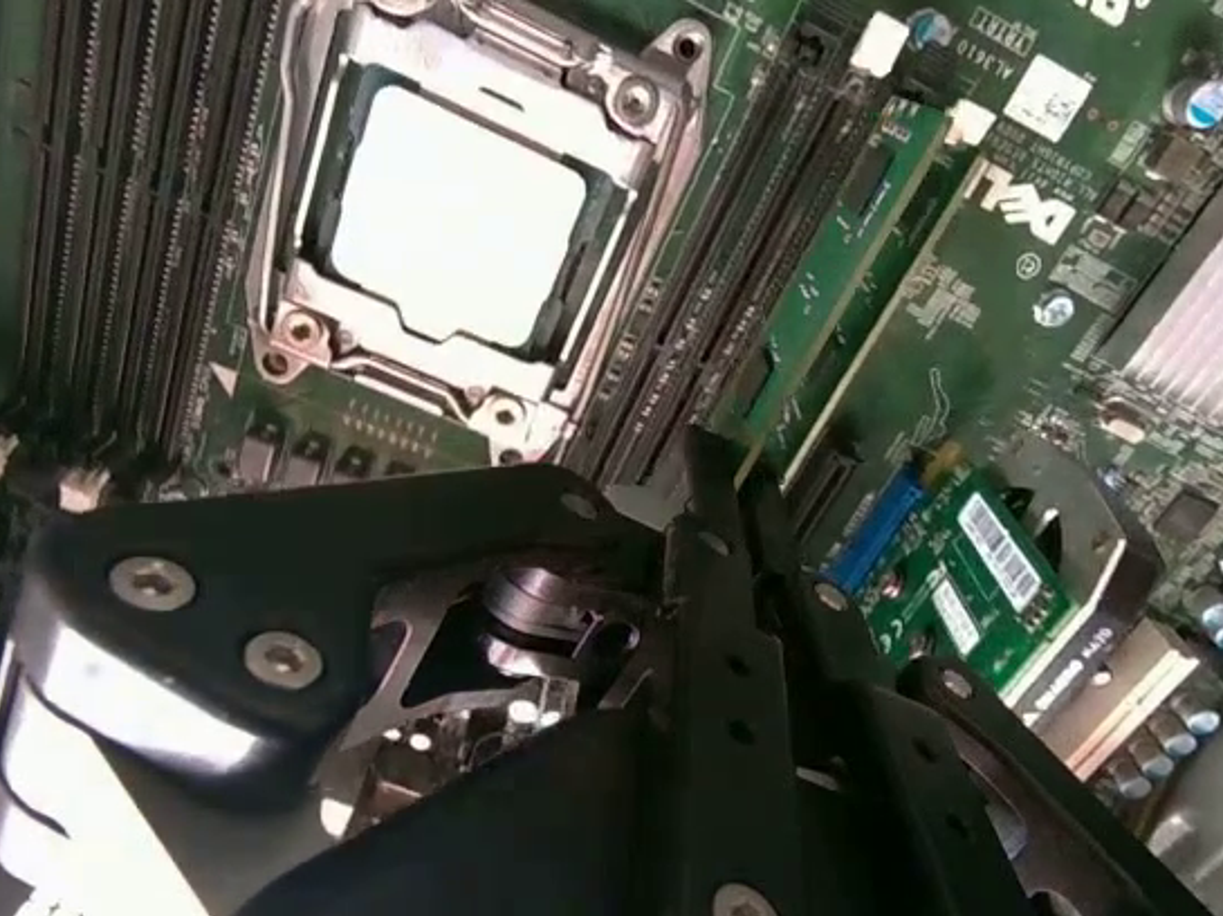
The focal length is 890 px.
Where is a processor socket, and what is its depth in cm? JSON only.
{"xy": [485, 167], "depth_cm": 17.0}
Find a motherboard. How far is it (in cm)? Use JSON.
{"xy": [1008, 275], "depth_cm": 18.6}
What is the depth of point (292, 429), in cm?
20.5
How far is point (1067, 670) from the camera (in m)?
0.152
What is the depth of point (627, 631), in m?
0.118
